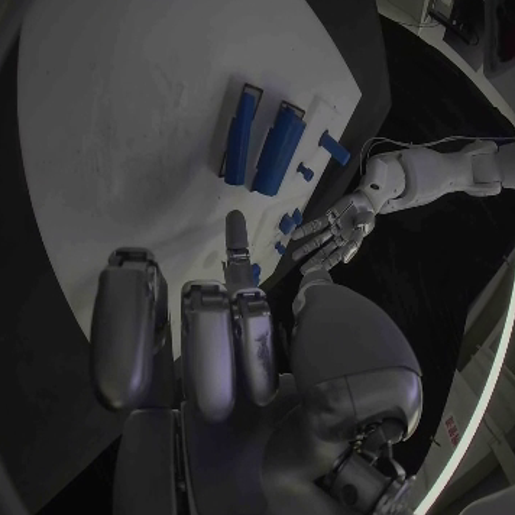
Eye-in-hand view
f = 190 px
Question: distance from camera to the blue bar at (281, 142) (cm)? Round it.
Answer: Its depth is about 14 cm.

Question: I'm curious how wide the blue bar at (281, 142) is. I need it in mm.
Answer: Around 24 mm, I'd say.

